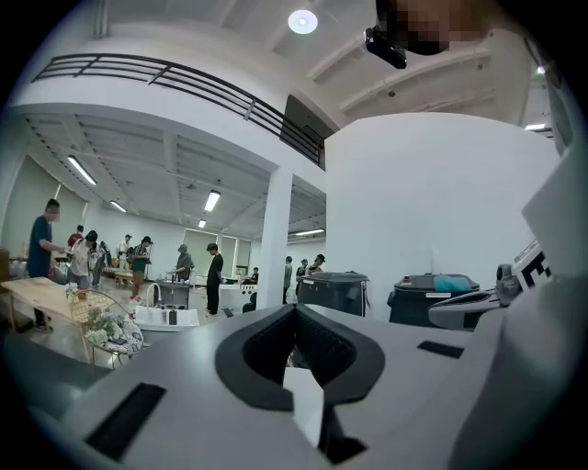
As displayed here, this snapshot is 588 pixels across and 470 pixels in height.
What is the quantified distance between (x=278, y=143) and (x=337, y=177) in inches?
43.41

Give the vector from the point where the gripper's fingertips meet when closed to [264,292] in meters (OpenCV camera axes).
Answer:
(-0.321, 0.544, 1.309)

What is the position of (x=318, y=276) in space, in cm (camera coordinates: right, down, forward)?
(22.3, 35.6, 120.0)

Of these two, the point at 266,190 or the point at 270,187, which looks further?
the point at 266,190

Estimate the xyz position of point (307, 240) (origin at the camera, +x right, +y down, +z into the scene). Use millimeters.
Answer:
(573, 130, 5648)

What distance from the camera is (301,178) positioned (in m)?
1.942

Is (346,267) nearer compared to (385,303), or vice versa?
(385,303)

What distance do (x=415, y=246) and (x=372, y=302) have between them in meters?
0.810

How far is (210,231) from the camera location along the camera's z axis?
16.898 ft

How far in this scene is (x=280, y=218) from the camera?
5.251 ft

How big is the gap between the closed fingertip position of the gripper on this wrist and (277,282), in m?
1.434

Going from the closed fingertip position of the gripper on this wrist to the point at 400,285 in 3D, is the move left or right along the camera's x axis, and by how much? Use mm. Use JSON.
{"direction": "right", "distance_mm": 648}

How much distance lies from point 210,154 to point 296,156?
129.3 cm

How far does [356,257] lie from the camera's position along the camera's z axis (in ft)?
5.672

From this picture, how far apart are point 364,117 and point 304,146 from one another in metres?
3.845

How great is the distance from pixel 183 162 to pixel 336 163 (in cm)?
266.7

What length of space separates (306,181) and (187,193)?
2.942 metres

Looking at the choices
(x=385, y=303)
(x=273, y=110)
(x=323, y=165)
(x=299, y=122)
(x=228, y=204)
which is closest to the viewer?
(x=385, y=303)

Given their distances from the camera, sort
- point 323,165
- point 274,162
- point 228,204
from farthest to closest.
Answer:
point 228,204
point 323,165
point 274,162

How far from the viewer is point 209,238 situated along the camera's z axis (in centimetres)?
504.5

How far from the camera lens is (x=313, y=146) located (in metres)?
2.527

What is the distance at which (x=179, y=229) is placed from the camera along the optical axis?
4288mm

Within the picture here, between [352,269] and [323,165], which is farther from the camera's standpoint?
[323,165]

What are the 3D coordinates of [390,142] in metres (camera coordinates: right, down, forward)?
(1.407, -1.375, 1.553)

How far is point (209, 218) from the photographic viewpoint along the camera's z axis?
4719mm

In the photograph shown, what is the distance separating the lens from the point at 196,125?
40.49 inches

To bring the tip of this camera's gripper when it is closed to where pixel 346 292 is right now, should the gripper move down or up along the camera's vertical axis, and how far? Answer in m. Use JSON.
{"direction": "down", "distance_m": 0.377}
